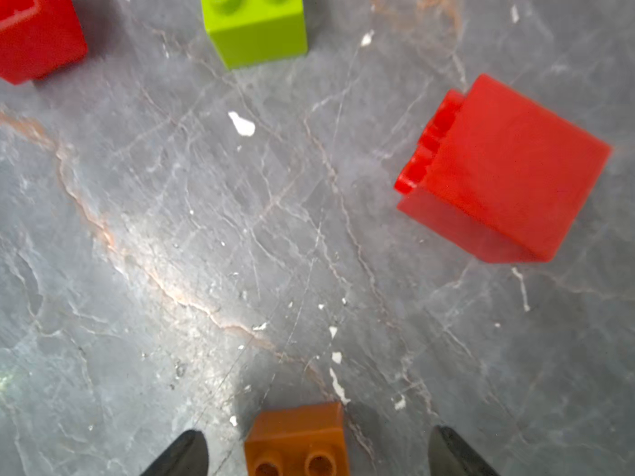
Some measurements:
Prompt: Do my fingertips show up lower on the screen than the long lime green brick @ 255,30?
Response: yes

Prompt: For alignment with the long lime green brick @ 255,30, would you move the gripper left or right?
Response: left

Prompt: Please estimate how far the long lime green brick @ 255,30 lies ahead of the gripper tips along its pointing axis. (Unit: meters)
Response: 0.06

